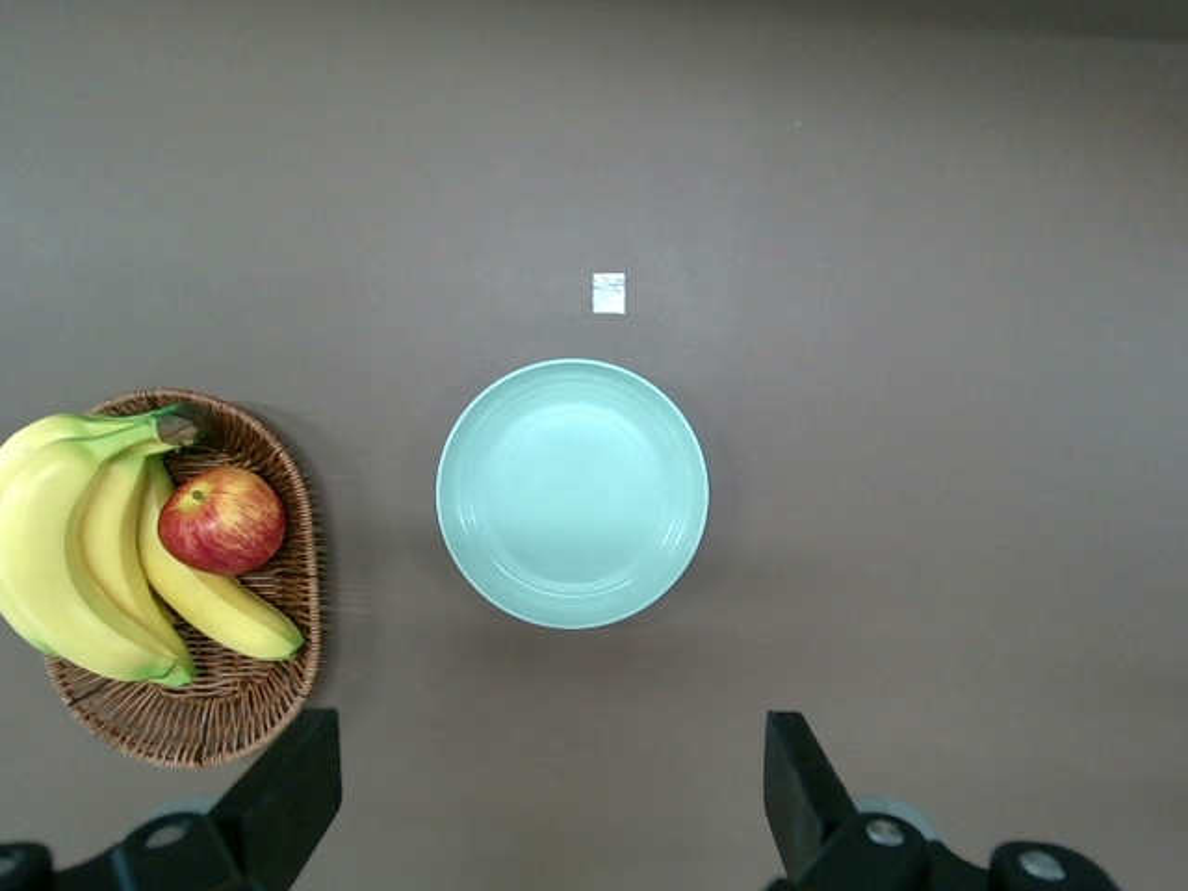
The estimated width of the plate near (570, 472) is 0.198 m.
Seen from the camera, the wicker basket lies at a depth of 0.547 m.
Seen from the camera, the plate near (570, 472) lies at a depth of 0.543 m.
